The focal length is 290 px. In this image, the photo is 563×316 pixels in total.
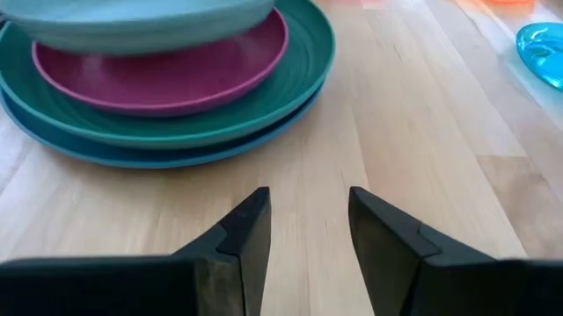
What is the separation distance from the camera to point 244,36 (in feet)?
0.86

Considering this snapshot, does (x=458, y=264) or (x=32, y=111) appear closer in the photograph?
(x=458, y=264)

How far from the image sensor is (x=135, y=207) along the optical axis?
0.572ft

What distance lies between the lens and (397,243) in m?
0.07

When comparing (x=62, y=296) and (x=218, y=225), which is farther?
(x=218, y=225)

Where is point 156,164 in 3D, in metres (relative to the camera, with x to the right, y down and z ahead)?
(-0.076, 0.004, 0.172)

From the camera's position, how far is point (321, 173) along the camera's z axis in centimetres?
20.1

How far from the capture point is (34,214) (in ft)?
0.54

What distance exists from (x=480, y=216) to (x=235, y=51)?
0.23m

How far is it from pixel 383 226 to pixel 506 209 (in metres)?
0.17

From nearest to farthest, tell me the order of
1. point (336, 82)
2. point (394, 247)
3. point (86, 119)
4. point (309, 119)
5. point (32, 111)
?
1. point (394, 247)
2. point (32, 111)
3. point (86, 119)
4. point (309, 119)
5. point (336, 82)

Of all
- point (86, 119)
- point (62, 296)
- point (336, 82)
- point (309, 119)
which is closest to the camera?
point (62, 296)

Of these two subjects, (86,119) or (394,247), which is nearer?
(394,247)

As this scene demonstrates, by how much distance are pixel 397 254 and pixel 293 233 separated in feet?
0.35

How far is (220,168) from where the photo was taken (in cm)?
19.7

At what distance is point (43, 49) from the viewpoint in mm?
204

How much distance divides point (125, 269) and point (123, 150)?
0.526 feet

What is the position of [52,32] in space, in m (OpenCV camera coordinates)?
(-0.131, -0.072, 0.162)

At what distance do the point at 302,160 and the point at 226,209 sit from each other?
0.212 ft

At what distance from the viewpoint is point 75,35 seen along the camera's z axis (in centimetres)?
16.4

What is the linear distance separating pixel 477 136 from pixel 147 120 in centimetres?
26.0

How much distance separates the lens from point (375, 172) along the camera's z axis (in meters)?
0.20

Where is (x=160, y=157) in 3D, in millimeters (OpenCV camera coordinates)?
(-74, 0, 174)
